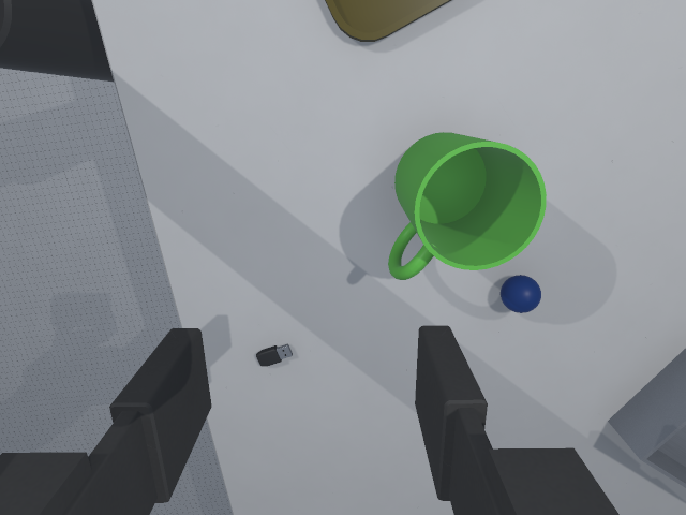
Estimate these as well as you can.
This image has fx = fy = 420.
**What is the distance between the ball at [520, 294] and point [30, 372], measured point to point in inches?**
58.8

**Tell me if point [30, 372] is nearer to the camera than 30 in.**
No.

**How far is the plug at [273, 355] away from point [349, 200] in inches?**
6.5

